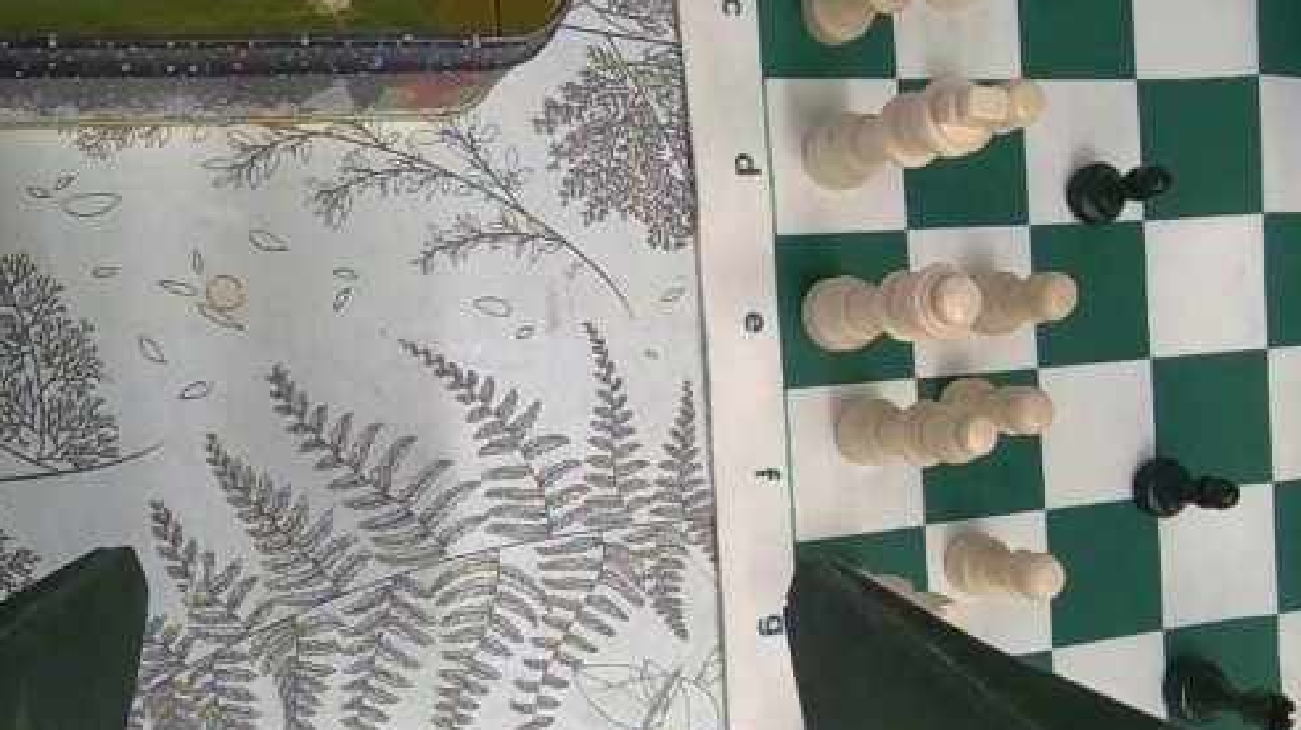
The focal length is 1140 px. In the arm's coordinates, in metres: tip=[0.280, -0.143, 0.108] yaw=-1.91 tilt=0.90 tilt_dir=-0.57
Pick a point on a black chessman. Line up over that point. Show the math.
Black chessman: at (1201, 699)
Where the gripper would land: (346, 519)
Offset right in the picture ≈ 0.230 m
Offset up in the picture ≈ -0.053 m
Picture right, in the arm's axes = (cos(yaw), sin(yaw)) = (cos(-1.91), sin(-1.91)) = (-0.333, -0.943)
Picture up, in the arm's axes = (-sin(yaw), cos(yaw)) = (0.943, -0.333)
Move = offset right × picture right + offset up × picture up = 0.230 × (-0.333, -0.943) + (-0.053) × (0.943, -0.333) = (-0.127, -0.199) m
Target = tip + move = (0.280, -0.143) + (-0.127, -0.199) = (0.153, -0.342) m
Distance to move = √((-0.127)² + (-0.199)²) = 0.236 m
Already lined up (within 0.02 m)? 0.236 ≥ 0.02, so no
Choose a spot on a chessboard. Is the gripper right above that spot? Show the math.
Chessboard: at (1270, 33)
Where the gripper would land: (346, 519)
Offset right in the picture ≈ 0.253 m
Offset up in the picture ≈ 0.130 m
Picture right, in the arm's axes = (cos(yaw), sin(yaw)) = (cos(-1.91), sin(-1.91)) = (-0.333, -0.943)
Picture up, in the arm's axes = (-sin(yaw), cos(yaw)) = (0.943, -0.333)
Move = offset right × picture right + offset up × picture up = 0.253 × (-0.333, -0.943) + 0.130 × (0.943, -0.333) = (0.038, -0.282) m
Target = tip + move = (0.280, -0.143) + (0.038, -0.282) = (0.318, -0.425) m
Distance to move = √(0.038² + (-0.282)²) = 0.285 m
Lined up (within 0.02 m)? 0.285 ≥ 0.02, so no
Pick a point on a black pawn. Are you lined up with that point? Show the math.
Black pawn: at (1170, 490)
Where the gripper would land: (346, 519)
Offset right in the picture ≈ 0.218 m
Offset up in the picture ≈ 0.005 m
Picture right, in the arm's axes = (cos(yaw), sin(yaw)) = (cos(-1.91), sin(-1.91)) = (-0.333, -0.943)
Picture up, in the arm's axes = (-sin(yaw), cos(yaw)) = (0.943, -0.333)
Move = offset right × picture right + offset up × picture up = 0.218 × (-0.333, -0.943) + 0.005 × (0.943, -0.333) = (-0.068, -0.207) m
Target = tip + move = (0.280, -0.143) + (-0.068, -0.207) = (0.212, -0.350) m
Distance to move = √((-0.068)² + (-0.207)²) = 0.218 m
Lined up (within 0.02 m)? 0.218 ≥ 0.02, so no
